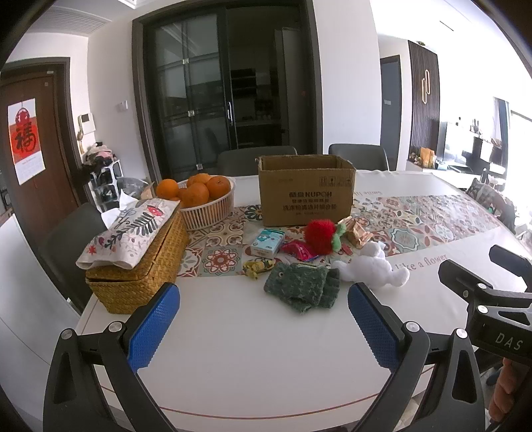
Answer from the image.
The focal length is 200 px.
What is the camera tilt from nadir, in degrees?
60

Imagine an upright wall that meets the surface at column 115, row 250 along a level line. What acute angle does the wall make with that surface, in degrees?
54

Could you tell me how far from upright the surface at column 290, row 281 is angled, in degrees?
65

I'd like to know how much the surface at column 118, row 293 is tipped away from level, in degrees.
86

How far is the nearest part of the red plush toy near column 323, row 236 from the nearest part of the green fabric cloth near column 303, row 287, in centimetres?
6.1

